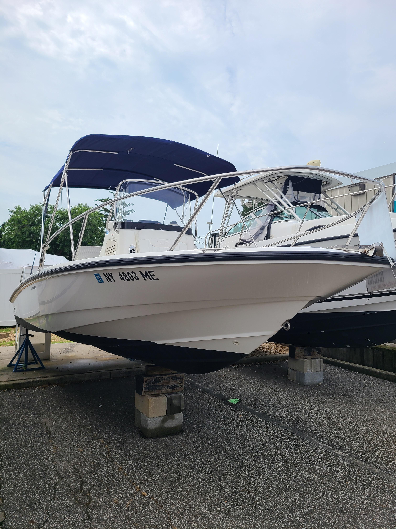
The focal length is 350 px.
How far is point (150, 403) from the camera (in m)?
3.268
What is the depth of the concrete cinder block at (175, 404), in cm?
335.5
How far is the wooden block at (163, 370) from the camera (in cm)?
339.8
